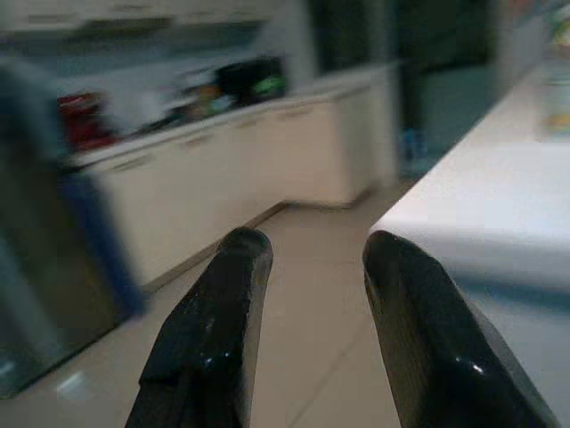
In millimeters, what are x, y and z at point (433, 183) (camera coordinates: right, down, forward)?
(167, -35, 422)

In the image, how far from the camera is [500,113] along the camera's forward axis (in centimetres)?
67.3

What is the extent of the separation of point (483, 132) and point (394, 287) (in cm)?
59.9

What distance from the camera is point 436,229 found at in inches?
12.58

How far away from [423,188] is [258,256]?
0.36m

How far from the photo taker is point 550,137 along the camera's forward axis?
47.7cm

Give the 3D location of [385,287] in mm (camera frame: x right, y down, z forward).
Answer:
(23, 18, 86)

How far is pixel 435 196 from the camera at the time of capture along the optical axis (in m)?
0.39

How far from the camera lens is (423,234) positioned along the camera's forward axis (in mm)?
317

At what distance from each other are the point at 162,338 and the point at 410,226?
30.4 cm

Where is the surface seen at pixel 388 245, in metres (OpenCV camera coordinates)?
(0.024, 0.008, 0.088)

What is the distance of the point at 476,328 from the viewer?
0.06 meters

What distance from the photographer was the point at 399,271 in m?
0.08

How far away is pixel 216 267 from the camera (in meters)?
0.08

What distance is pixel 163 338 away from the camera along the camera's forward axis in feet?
0.20
